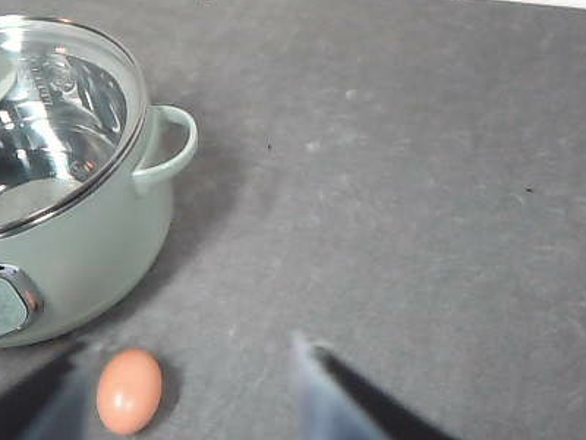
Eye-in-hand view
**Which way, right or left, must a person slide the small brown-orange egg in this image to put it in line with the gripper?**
right

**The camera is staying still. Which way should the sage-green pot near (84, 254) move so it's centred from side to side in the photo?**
right

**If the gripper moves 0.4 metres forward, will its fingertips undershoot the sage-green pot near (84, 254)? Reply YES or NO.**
NO

